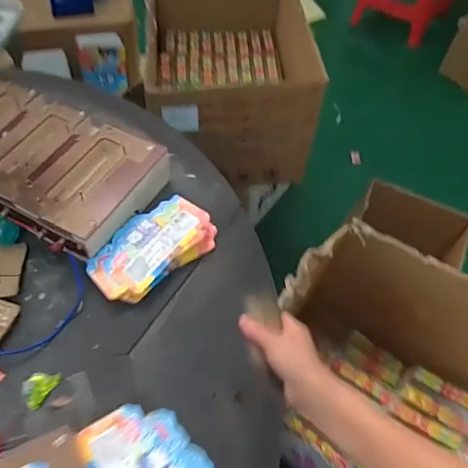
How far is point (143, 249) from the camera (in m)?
0.54
